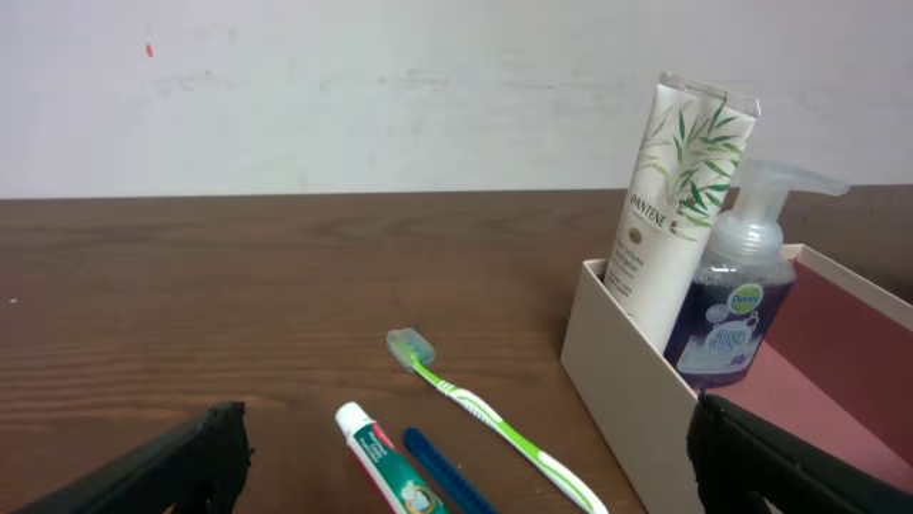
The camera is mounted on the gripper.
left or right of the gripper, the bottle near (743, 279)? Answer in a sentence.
For alignment with the bottle near (743, 279), the direction of travel is right.

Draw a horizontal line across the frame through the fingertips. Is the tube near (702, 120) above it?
Yes.

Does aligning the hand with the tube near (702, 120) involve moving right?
yes

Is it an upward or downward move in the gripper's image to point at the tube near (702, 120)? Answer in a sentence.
To face the tube near (702, 120) head-on, the arm should shift in its camera frame up.

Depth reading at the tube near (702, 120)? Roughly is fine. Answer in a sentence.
The depth at the tube near (702, 120) is 23 centimeters.

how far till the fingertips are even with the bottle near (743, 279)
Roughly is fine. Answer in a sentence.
In the pointing direction, the distance still to close between the jaws and the bottle near (743, 279) is 19 centimeters.

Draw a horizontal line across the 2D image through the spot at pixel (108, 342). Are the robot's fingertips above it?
No.

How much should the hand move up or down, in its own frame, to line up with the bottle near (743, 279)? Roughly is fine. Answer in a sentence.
In the tool frame, the vertical correction needed to align with the bottle near (743, 279) is 7 centimeters down.

